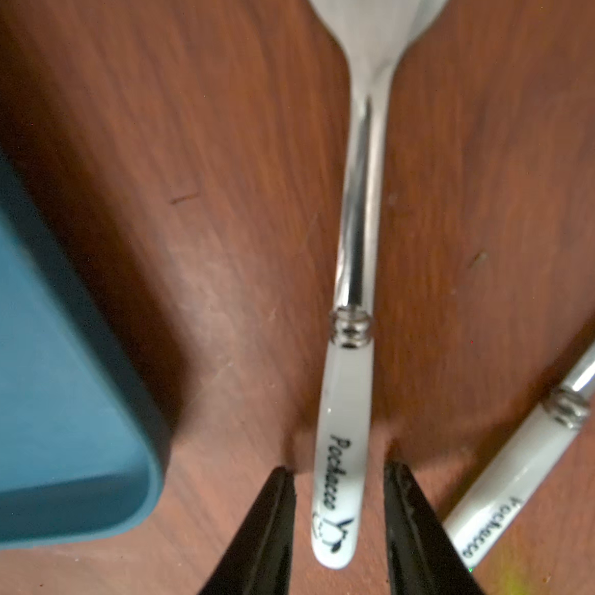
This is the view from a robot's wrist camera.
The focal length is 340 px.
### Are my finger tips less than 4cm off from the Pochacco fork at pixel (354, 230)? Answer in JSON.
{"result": false}

